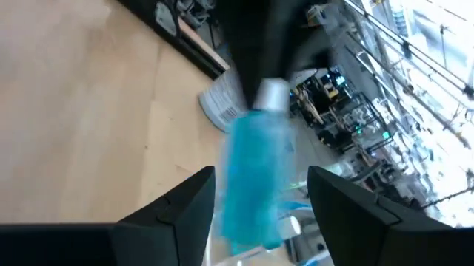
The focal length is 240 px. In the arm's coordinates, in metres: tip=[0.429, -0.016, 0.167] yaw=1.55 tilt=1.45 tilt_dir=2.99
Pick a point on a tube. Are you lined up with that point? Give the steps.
Tube: pixel (255, 177)
Where the gripper would land if lowered vertically: below the picture
Error right in the picture ≈ 0.011 m
Error up in the picture ≈ 0.015 m
Picture right, in the arm's axes = (cos(yaw), sin(yaw)) = (cos(1.55), sin(1.55)) = (0.021, 1.000)
Picture up, in the arm's axes = (-sin(yaw), cos(yaw)) = (-1.000, 0.021)
Move = error right × picture right + error up × picture up = 0.011 × (0.021, 1.000) + 0.015 × (-1.000, 0.021) = (-0.015, 0.011) m
New position = tip + move = (0.429, -0.016) + (-0.015, 0.011) = (0.414, -0.005) m
Distance to move = √((-0.015)² + 0.011²) = 0.019 m
Lined up (within 0.02 m)? 0.019 < 0.02, so yes
